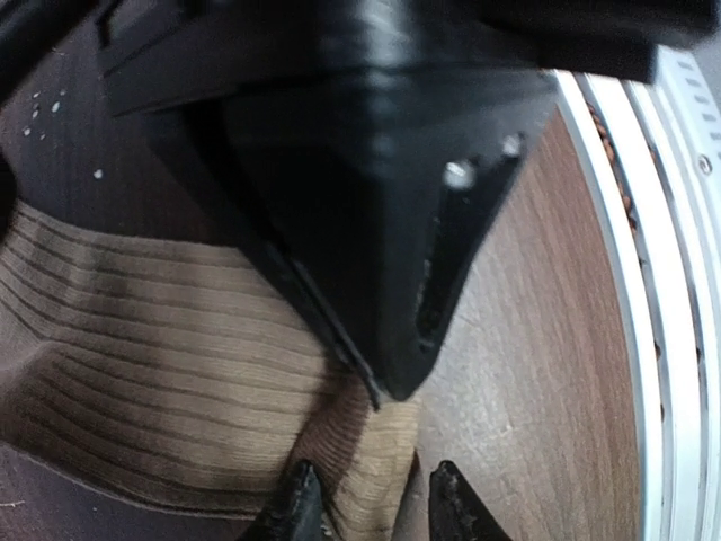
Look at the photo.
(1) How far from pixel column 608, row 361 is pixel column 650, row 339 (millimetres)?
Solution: about 25 millimetres
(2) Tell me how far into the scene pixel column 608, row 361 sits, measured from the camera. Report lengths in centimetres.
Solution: about 11.6 centimetres
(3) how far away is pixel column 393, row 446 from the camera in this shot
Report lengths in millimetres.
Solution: about 96 millimetres
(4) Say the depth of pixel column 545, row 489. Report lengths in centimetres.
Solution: about 10.8 centimetres
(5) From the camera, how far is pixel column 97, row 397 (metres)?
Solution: about 0.088 metres
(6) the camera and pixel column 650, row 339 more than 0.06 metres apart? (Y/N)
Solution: Y
